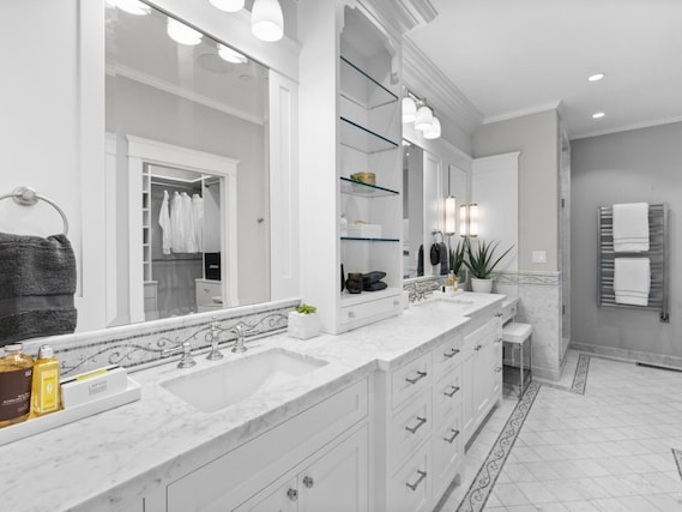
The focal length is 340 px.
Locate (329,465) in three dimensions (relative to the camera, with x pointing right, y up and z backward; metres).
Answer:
(-0.04, -0.64, -1.03)

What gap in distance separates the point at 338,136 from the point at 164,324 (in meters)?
1.07

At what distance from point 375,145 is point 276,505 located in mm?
1808

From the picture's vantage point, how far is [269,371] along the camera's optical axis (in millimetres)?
1336

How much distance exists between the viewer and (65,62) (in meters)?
0.96

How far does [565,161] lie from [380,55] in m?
3.08

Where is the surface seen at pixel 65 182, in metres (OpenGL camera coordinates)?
(-0.80, 0.21, -0.97)

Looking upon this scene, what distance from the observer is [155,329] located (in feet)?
3.80

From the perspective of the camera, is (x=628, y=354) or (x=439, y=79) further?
(x=628, y=354)

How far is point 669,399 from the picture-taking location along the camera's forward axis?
292cm

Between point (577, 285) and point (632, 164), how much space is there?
1488 millimetres

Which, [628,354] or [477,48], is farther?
[628,354]

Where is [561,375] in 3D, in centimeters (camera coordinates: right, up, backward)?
(221, -121, -342)

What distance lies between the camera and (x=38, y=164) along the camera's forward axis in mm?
923

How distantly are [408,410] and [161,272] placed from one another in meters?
1.09

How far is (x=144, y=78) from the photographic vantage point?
1.14 meters

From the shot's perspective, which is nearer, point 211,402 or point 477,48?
point 211,402

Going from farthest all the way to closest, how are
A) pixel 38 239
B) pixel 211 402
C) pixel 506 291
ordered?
pixel 506 291, pixel 211 402, pixel 38 239

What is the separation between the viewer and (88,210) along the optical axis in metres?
1.00

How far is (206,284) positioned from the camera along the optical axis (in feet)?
4.40

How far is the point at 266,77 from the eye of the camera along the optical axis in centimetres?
152

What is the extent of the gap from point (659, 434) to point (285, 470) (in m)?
2.85

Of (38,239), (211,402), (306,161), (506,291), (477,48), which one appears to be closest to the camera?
(38,239)
